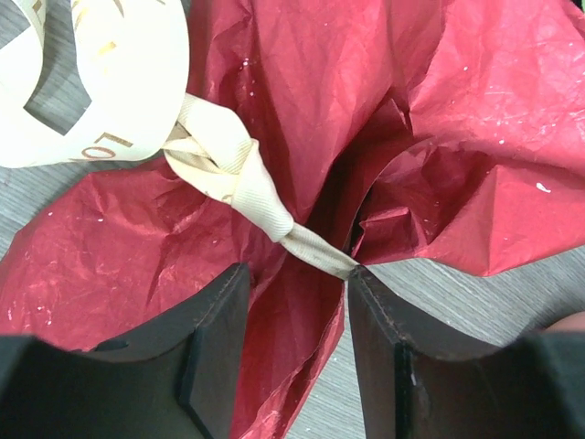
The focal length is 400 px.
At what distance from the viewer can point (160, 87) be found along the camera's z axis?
0.11 m

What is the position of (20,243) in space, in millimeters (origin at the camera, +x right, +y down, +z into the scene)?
(-108, 10, 158)

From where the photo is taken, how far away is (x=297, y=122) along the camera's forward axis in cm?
13.3

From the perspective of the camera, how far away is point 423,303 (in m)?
0.24

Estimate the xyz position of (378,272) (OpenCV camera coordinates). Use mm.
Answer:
(50, 31, 228)

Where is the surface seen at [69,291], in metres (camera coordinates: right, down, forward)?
(-0.089, 0.029, 0.159)

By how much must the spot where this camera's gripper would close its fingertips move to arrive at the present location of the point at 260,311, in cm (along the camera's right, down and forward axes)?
(-1.5, 1.9, 1.9)

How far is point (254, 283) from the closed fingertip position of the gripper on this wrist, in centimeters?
2.7

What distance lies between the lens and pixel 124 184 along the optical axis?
16.2cm

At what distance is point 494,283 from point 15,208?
26.7cm

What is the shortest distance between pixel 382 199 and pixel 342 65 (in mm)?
59

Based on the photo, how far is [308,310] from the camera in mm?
160

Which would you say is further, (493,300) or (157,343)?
(493,300)

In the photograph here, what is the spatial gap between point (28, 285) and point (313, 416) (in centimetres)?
17.2

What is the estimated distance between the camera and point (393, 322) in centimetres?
8.7

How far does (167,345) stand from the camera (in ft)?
0.24

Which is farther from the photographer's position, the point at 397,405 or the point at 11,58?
the point at 11,58

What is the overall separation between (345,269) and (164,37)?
93 millimetres

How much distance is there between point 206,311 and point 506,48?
155mm

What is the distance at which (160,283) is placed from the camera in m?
0.17

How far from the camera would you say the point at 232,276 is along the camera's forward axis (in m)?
0.13

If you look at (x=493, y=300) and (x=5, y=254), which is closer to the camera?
(x=5, y=254)

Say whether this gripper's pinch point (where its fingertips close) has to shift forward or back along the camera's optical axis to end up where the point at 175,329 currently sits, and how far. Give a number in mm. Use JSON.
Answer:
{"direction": "back", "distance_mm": 65}

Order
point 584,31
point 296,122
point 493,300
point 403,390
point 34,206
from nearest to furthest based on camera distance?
point 403,390 < point 296,122 < point 584,31 < point 34,206 < point 493,300

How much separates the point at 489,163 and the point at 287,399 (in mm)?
134

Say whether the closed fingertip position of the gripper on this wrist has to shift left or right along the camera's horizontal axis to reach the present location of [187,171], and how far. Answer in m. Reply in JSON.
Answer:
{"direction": "left", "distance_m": 0.037}

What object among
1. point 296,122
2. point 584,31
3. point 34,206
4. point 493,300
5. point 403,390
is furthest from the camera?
point 493,300
